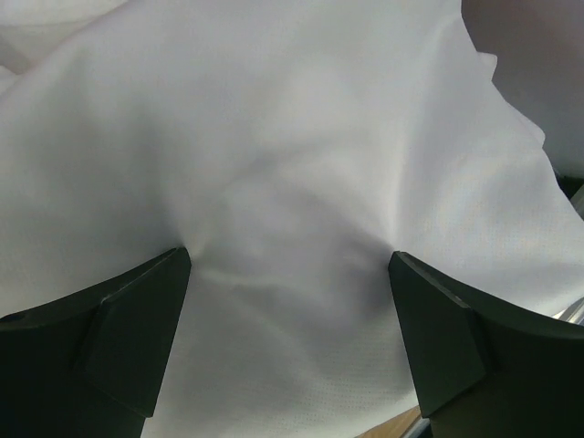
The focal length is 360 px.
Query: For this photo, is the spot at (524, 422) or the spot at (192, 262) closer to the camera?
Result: spot at (524, 422)
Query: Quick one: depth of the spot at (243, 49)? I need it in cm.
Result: 13.1
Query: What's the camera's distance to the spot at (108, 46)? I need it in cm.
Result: 12.5
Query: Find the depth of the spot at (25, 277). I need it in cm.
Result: 12.7
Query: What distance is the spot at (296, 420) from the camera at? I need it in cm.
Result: 13.6
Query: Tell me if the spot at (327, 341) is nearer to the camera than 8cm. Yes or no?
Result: No.
